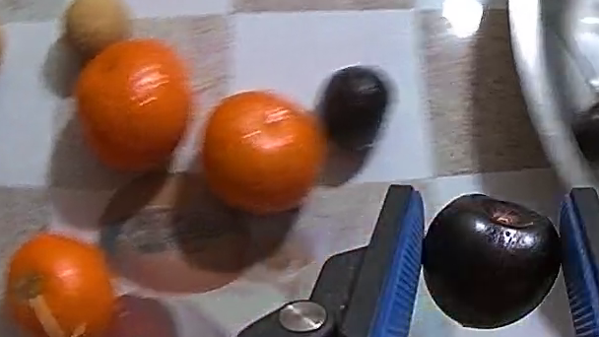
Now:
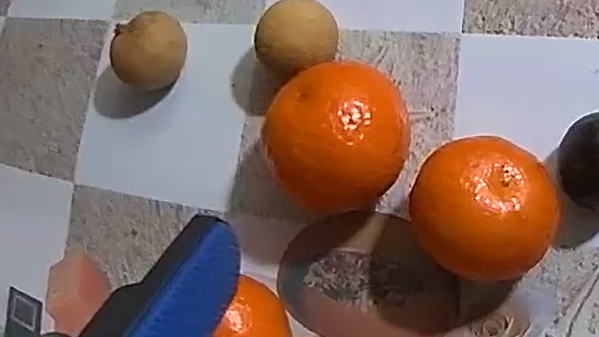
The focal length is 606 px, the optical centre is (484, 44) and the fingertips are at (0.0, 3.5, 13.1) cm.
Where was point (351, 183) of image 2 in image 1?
[149, 140]
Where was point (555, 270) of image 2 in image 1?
[327, 206]
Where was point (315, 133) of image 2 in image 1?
[117, 96]
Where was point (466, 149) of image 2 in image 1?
[240, 100]
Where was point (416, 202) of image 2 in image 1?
[205, 152]
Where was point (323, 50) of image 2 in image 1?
[119, 34]
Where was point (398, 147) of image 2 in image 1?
[186, 108]
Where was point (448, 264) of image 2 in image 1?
[236, 201]
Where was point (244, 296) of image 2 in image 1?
[71, 248]
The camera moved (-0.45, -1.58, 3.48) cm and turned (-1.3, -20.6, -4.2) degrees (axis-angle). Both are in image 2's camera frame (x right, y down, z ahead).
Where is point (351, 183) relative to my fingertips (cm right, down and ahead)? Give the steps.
Same point in image 1: (149, 140)
Lens distortion: large, but it has little effect on this depth
Without the rotation = (149, 140) rotated by (1.3, 20.6, 4.2) degrees = (391, 101)
Shift in y = 101 - 183 = -82 px
Pixels from centre = 101 - 44 = 57 px
Depth = (focal length * move down - pixels from centre * move ahead) / shift = (606 * (-1.58) - 57 * 3.48) / (-82) = (-957.48 - 198.36) / (-82) = -1155.84 / (-82) = 14.1 cm
Right of the camera ≈ -3.2 cm
Down from the camera ≈ 3.4 cm
Offset = (right, down, depth) - fingertips = (-3.2, 3.4, 14.1) - (0.0, 3.5, 13.1) = (-3.2, -0.1, 1.0) cm
Would the fingertips close on that exact spot? maybe
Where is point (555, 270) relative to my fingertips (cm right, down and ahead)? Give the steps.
Same point in image 1: (327, 206)
Lens distortion: large, but it has little effect on this depth
Without the rotation = (327, 206) rotated by (1.3, 20.6, 4.2) degrees = (538, 183)
Shift in y = 183 - 270 = -87 px
Pixels from centre = 183 - 44 = 139 px
Depth = (focal length * move down - pixels from centre * move ahead) / shift = (606 * (-1.58) - 139 * 3.48) / (-87) = (-957.48 - 483.72) / (-87) = -1441.2 / (-87) = 16.6 cm
Right of the camera ≈ 2.0 cm
Down from the camera ≈ 6.6 cm
Offset = (right, down, depth) - fingertips = (2.0, 6.6, 16.6) - (0.0, 3.5, 13.1) = (2.0, 3.1, 3.5) cm
Would the fingertips close on that exact spot? no
